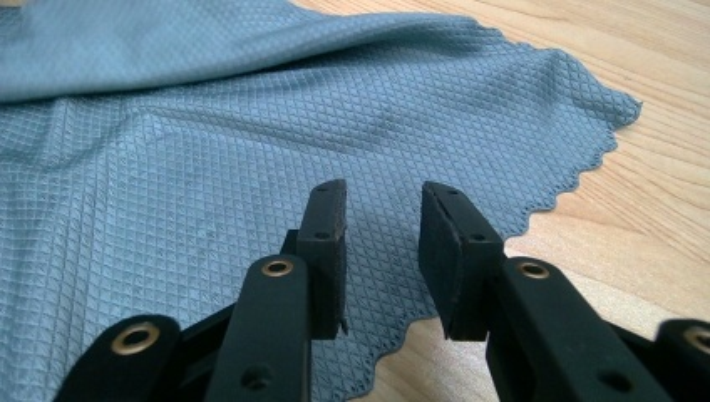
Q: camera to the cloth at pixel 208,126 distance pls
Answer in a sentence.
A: Looking through the camera, the cloth at pixel 208,126 is about 13.2cm away.
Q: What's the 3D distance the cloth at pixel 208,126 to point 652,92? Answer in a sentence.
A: The real-world distance between the cloth at pixel 208,126 and point 652,92 is approximately 17.7cm.
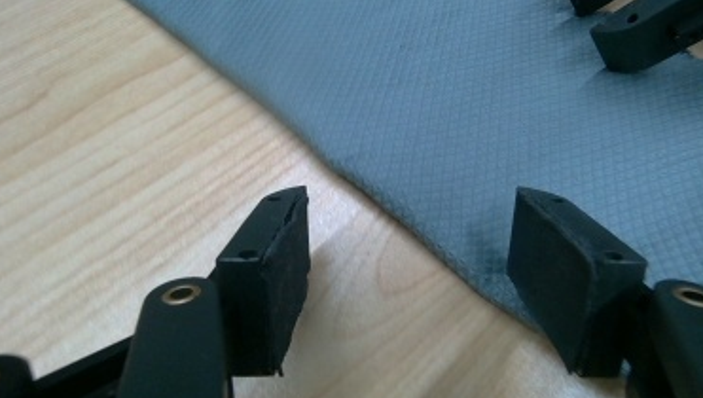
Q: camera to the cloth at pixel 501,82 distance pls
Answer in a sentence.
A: Looking through the camera, the cloth at pixel 501,82 is about 13.6cm away.
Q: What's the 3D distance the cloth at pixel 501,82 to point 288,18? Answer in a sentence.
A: The real-world distance between the cloth at pixel 501,82 and point 288,18 is approximately 8.4cm.
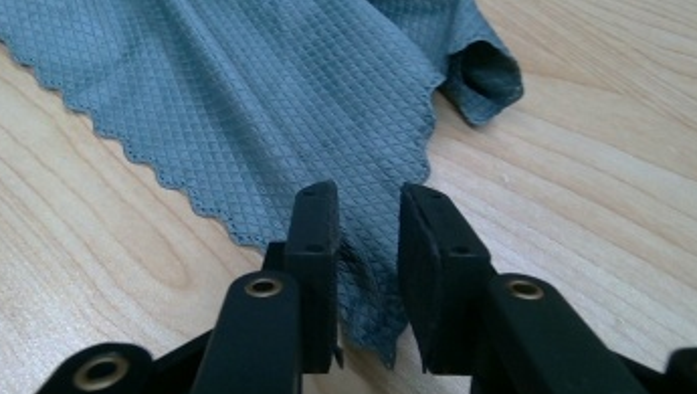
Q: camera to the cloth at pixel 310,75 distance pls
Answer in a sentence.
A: Looking through the camera, the cloth at pixel 310,75 is about 12.7cm away.
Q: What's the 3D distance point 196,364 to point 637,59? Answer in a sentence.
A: The real-world distance between point 196,364 and point 637,59 is approximately 16.9cm.
